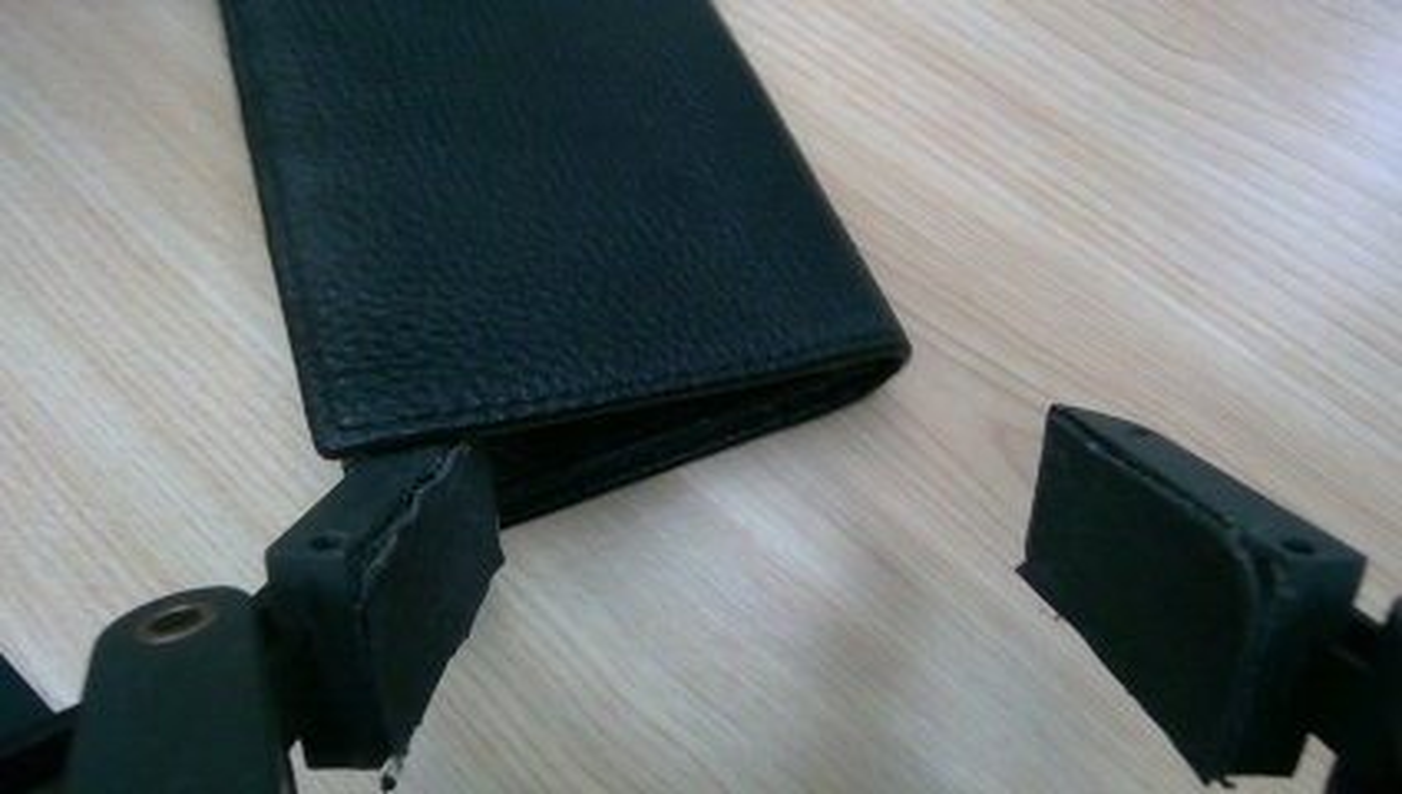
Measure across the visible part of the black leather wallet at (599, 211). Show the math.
True size ≈ 9.2 cm
Endpoints: (277, 281), (804, 167)
Size in pixels = sqrt((804 - 277)^2 + (281 - 167)^2) = 539 px
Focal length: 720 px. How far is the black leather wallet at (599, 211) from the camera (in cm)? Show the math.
Depth = focal length * true size / size in pixels = 720 * 9.2 / 539 = 12.3 cm
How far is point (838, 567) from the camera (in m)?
0.123
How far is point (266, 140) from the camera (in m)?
0.116
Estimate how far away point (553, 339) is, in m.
0.098
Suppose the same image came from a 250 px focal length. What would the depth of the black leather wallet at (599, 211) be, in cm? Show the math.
Depth = focal length * true size / size in pixels = 250 * 9.2 / 539 = 4.3 cm
